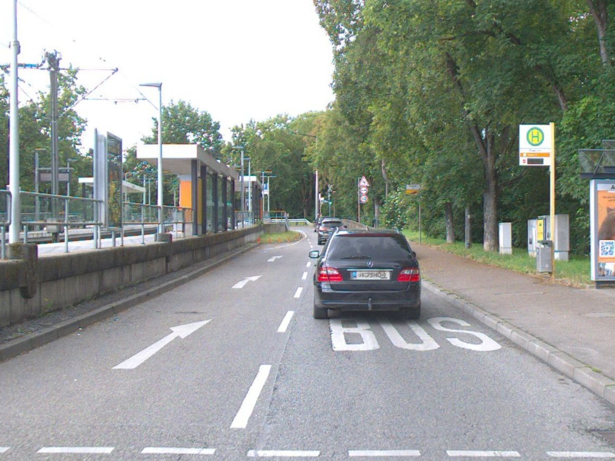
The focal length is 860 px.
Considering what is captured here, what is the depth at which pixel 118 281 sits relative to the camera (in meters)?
17.6

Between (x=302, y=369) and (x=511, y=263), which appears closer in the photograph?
(x=302, y=369)

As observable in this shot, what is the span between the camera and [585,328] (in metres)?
11.8

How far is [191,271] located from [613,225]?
12.1m

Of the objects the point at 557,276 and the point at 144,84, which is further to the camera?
the point at 144,84

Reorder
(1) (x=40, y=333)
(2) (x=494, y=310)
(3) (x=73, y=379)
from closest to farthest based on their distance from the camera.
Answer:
(3) (x=73, y=379) → (1) (x=40, y=333) → (2) (x=494, y=310)

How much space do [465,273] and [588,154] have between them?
15.0 feet

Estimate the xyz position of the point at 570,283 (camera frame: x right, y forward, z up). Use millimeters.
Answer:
(5904, 18941, -1135)

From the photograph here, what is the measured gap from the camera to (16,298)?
1196 centimetres

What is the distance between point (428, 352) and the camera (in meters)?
10.6

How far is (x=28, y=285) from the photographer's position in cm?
1217

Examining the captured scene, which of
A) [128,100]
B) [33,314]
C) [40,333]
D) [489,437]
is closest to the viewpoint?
[489,437]

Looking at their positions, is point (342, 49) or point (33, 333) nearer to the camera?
point (33, 333)

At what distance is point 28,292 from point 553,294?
977 centimetres

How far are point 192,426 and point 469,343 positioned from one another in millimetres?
5677

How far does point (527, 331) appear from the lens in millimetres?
11703

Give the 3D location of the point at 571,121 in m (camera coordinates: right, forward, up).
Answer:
(6.67, 21.28, 2.62)

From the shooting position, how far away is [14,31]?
12475 millimetres

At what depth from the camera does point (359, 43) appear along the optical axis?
31.9 meters

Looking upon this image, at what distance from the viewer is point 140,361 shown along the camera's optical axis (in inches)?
397

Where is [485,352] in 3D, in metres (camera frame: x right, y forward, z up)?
(2.23, 10.68, -1.47)

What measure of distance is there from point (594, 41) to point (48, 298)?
15.3 metres

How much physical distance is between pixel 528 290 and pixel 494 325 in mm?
4858
